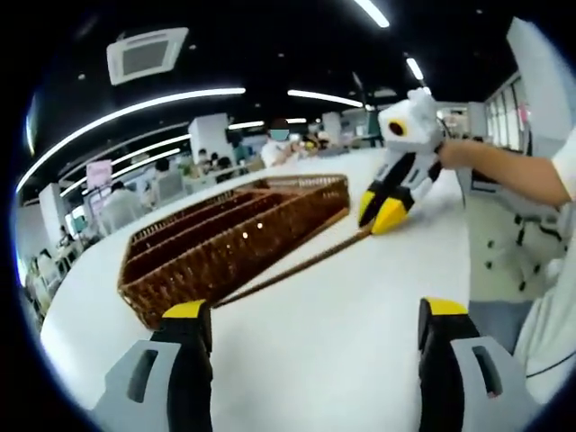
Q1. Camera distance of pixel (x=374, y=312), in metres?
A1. 0.116 metres

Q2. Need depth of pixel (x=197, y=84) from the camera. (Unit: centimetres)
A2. 227.3 centimetres

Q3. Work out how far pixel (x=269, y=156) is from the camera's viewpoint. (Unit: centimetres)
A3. 157.9 centimetres

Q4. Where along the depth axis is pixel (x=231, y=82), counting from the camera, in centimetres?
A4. 268.4 centimetres

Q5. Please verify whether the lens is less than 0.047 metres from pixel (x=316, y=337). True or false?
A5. False

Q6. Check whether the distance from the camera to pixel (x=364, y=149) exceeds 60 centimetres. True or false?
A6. True

